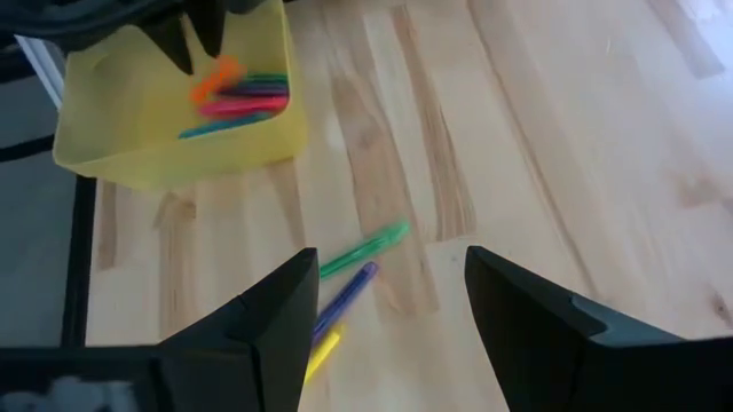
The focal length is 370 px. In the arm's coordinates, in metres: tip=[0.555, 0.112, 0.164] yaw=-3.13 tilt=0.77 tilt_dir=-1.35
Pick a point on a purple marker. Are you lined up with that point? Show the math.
Purple marker: at (347, 295)
Going straight down, the gripper lands at: (427, 319)
Gap right in the image ≈ -0.056 m
Gap up in the image ≈ 0.018 m
Image right, in the arm's axes = (cos(yaw), sin(yaw)) = (cos(-3.13), sin(-3.13)) = (-1.000, -0.012)
Image up, in the arm's axes = (-sin(yaw), cos(yaw)) = (0.012, -1.000)
Move = gap right × image right + gap up × image up = -0.056 × (-1.000, -0.012) + 0.018 × (0.012, -1.000) = (0.056, -0.017) m
New position = tip + move = (0.555, 0.112) + (0.056, -0.017) = (0.611, 0.095) m
Distance to move = √(0.056² + (-0.017)²) = 0.059 m
Lined up (within 0.02 m)? 0.059 ≥ 0.02, so no
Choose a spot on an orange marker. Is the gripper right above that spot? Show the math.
Orange marker: at (227, 73)
Going straight down, the gripper lands at: (427, 319)
Gap right in the image ≈ -0.175 m
Gap up in the image ≈ 0.229 m
Image right, in the arm's axes = (cos(yaw), sin(yaw)) = (cos(-3.13), sin(-3.13)) = (-1.000, -0.012)
Image up, in the arm's axes = (-sin(yaw), cos(yaw)) = (0.012, -1.000)
Move = gap right × image right + gap up × image up = -0.175 × (-1.000, -0.012) + 0.229 × (0.012, -1.000) = (0.178, -0.227) m
New position = tip + move = (0.555, 0.112) + (0.178, -0.227) = (0.733, -0.115) m
Distance to move = √(0.178² + (-0.227)²) = 0.288 m
Lined up (within 0.02 m)? 0.288 ≥ 0.02, so no
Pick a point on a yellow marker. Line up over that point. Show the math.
Yellow marker: at (318, 355)
Going straight down, the gripper lands at: (427, 319)
Gap right in the image ≈ -0.075 m
Gap up in the image ≈ -0.023 m
Image right, in the arm's axes = (cos(yaw), sin(yaw)) = (cos(-3.13), sin(-3.13)) = (-1.000, -0.012)
Image up, in the arm's axes = (-sin(yaw), cos(yaw)) = (0.012, -1.000)
Move = gap right × image right + gap up × image up = -0.075 × (-1.000, -0.012) + (-0.023) × (0.012, -1.000) = (0.075, 0.024) m
New position = tip + move = (0.555, 0.112) + (0.075, 0.024) = (0.630, 0.136) m
Distance to move = √(0.075² + 0.024²) = 0.079 m
Lined up to begin with (within 0.02 m)? 0.079 ≥ 0.02, so no
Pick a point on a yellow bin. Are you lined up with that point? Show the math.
Yellow bin: at (128, 110)
Going straight down, the gripper lands at: (427, 319)
Gap right in the image ≈ -0.265 m
Gap up in the image ≈ 0.191 m
Image right, in the arm's axes = (cos(yaw), sin(yaw)) = (cos(-3.13), sin(-3.13)) = (-1.000, -0.012)
Image up, in the arm's axes = (-sin(yaw), cos(yaw)) = (0.012, -1.000)
Move = gap right × image right + gap up × image up = -0.265 × (-1.000, -0.012) + 0.191 × (0.012, -1.000) = (0.267, -0.188) m
New position = tip + move = (0.555, 0.112) + (0.267, -0.188) = (0.822, -0.076) m
Distance to move = √(0.267² + (-0.188)²) = 0.327 m
Lined up (within 0.02 m)? 0.327 ≥ 0.02, so no
